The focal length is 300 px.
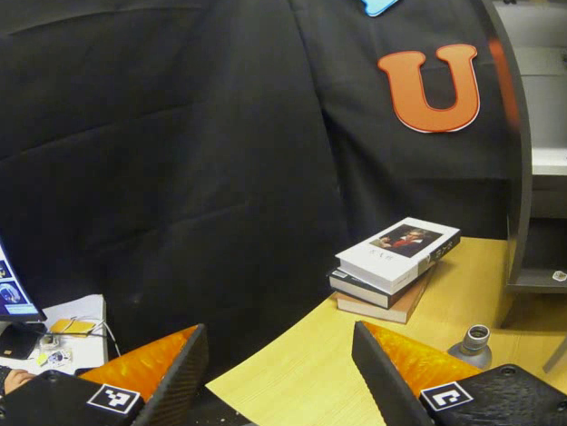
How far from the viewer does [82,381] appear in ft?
0.23

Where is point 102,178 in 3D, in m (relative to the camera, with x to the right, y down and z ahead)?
(-0.444, -0.090, 0.604)

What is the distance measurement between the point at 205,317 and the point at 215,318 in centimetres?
3.4

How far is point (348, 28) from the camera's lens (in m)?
0.73

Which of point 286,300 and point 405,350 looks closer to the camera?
point 405,350

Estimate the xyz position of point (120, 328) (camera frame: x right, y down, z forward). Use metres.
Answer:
(-0.473, 0.385, 0.684)

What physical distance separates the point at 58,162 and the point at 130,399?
69.3 cm

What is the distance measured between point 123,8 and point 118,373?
2.892 ft

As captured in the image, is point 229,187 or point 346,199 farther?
point 346,199

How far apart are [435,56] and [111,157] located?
907mm

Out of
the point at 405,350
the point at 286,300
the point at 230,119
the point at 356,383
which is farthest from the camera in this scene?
the point at 286,300

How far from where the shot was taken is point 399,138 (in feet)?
2.55

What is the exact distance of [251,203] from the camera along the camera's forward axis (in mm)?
844

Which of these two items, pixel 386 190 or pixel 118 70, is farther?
pixel 386 190

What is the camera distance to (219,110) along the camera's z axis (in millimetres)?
739

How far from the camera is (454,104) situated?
0.63m

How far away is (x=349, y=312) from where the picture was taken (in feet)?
1.87

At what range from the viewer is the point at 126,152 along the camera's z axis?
627 mm

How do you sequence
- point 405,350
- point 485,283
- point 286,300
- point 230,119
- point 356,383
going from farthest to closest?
1. point 286,300
2. point 230,119
3. point 485,283
4. point 356,383
5. point 405,350

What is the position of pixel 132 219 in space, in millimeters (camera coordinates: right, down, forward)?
(-387, 22, 675)

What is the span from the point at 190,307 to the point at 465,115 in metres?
1.00

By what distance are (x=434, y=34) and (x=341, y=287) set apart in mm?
798

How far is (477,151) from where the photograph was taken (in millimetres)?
635
